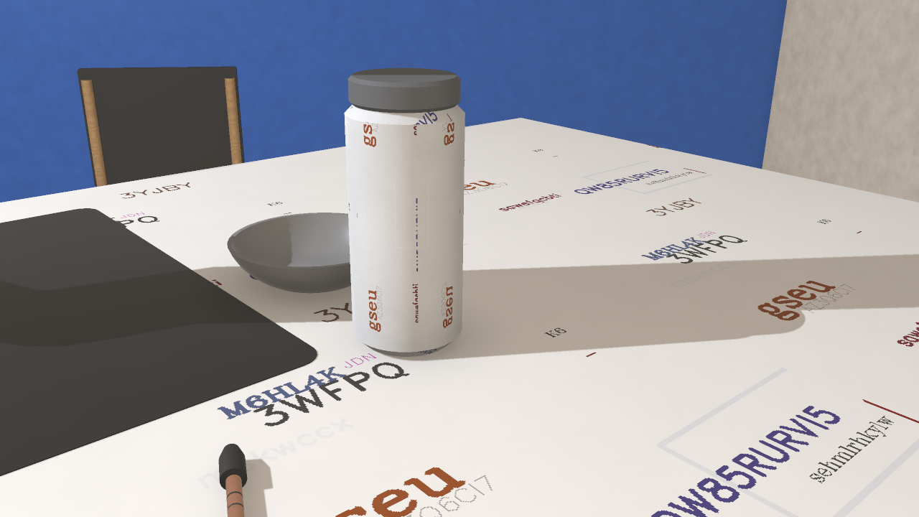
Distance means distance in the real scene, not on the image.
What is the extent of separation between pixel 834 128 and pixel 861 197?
2.88m

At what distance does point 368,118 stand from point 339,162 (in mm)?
473

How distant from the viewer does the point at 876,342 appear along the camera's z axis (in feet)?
1.55

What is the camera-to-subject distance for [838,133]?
3320 mm

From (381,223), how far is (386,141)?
44 mm

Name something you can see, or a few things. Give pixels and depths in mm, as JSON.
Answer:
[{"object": "bowl", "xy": [296, 249], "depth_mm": 584}, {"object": "jar", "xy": [406, 208], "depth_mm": 412}]

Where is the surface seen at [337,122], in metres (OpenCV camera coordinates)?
(-0.527, -0.585, 3.441)

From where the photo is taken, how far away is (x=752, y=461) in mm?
360

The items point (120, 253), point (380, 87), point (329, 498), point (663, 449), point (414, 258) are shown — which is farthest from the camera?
point (120, 253)

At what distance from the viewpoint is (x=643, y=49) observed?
11.738ft

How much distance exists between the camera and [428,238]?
1.382ft

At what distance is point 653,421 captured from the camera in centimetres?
39.0

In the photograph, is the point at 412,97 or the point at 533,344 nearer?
the point at 412,97

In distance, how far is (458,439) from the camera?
373 millimetres

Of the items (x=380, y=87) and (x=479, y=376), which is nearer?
(x=380, y=87)

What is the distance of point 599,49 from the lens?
139.37 inches

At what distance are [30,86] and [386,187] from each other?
3.29 m

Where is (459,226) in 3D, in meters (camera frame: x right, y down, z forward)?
(0.000, -0.017, 0.438)
